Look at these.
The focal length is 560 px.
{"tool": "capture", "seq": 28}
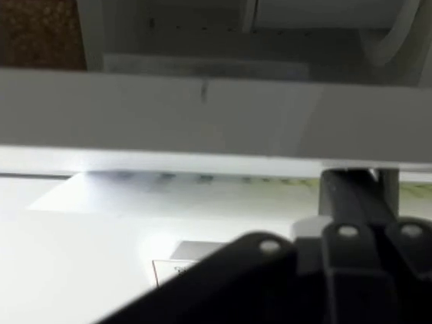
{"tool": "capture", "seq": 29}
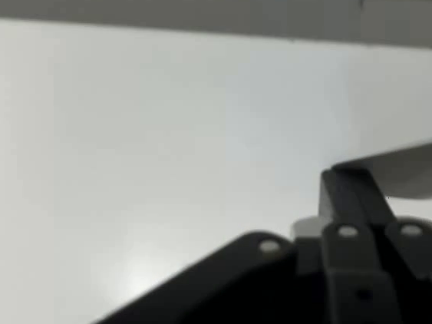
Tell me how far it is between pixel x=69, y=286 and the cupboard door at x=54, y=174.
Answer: ~0.062 metres
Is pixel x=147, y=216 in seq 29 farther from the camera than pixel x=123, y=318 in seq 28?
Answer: yes
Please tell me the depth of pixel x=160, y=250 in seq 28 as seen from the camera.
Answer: ~0.596 metres
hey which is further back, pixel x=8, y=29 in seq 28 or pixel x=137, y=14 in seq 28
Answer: pixel x=137, y=14 in seq 28
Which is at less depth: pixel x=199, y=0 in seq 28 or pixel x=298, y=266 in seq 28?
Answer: pixel x=298, y=266 in seq 28
